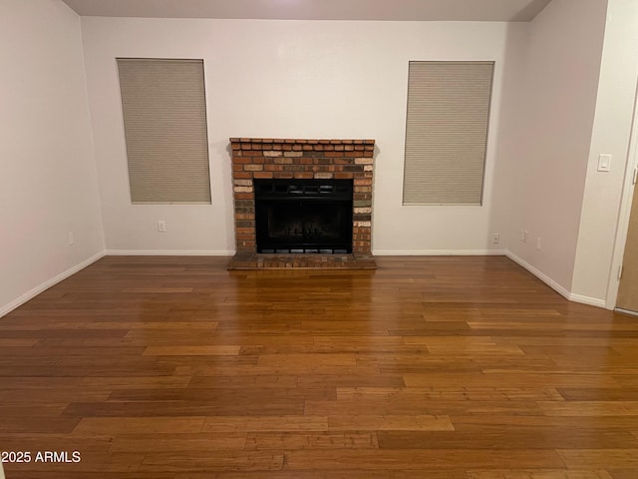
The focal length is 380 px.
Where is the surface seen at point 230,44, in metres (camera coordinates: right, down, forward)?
(-0.92, -2.03, 4.00)

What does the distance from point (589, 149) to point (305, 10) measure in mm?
2832

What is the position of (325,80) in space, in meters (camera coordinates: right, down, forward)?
(0.07, -1.69, 4.10)

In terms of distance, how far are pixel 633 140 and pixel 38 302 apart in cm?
471

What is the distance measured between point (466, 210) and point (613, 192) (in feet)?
5.22

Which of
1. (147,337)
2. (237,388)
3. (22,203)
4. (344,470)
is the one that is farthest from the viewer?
(22,203)

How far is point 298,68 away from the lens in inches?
160

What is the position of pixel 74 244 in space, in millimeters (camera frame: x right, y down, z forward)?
(-2468, 55, 3877)

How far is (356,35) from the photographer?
399cm

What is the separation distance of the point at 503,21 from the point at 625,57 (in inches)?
62.6

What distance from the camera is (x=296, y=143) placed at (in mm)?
4062

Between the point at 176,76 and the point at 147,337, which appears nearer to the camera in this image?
the point at 147,337

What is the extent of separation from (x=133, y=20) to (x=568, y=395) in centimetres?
482

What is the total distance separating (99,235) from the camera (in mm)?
4344

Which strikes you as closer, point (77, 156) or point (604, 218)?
point (604, 218)

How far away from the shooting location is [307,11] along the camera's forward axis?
12.5ft

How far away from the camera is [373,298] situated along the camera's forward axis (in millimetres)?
3195

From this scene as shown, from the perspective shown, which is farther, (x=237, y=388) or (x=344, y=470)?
(x=237, y=388)

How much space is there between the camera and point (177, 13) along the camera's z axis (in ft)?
12.6

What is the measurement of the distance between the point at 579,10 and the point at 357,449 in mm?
3691

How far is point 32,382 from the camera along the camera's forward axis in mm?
2066

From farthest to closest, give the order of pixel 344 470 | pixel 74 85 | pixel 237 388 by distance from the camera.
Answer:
pixel 74 85 → pixel 237 388 → pixel 344 470

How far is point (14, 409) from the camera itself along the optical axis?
1855 mm
